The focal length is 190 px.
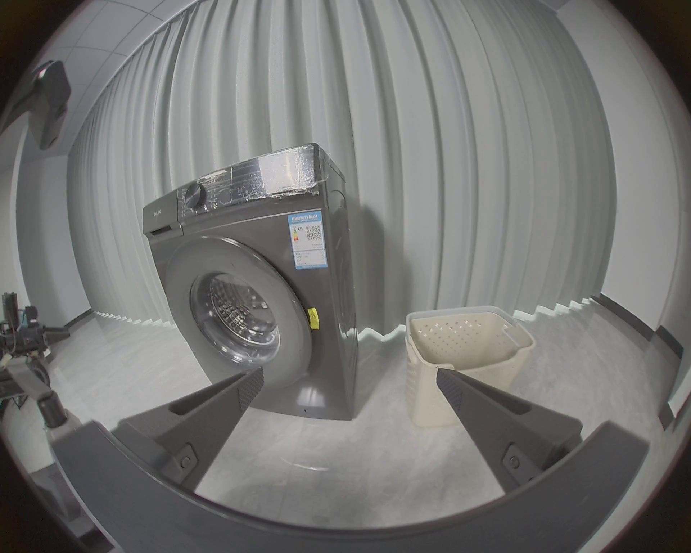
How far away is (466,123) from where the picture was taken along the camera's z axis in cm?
61.6

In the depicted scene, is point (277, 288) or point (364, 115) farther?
point (364, 115)

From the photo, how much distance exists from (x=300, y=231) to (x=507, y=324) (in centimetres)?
72.2

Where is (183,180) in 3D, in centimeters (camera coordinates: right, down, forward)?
(-99.1, -59.1, 83.7)

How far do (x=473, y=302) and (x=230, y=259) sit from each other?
46.77 inches

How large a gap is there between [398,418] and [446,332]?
14.84 inches

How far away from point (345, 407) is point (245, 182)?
69.8 cm

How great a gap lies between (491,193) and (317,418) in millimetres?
1293

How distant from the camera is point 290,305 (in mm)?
418

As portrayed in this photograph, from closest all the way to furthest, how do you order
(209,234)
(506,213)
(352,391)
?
(209,234)
(352,391)
(506,213)

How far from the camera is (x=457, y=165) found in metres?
0.723

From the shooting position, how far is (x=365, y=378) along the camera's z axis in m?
0.788

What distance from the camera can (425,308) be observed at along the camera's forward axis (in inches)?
39.59

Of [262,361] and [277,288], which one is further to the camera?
[262,361]

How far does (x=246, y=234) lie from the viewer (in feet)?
1.197

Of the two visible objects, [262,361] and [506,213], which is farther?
[506,213]

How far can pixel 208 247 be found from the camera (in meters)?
0.392

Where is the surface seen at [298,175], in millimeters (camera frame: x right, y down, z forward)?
(-84, -182, 308)

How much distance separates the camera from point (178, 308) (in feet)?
1.526

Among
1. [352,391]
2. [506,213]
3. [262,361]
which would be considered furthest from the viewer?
[506,213]

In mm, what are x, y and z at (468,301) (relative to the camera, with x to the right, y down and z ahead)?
(718, 146, 968)

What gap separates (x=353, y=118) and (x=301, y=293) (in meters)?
0.830

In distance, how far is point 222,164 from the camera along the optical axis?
777mm
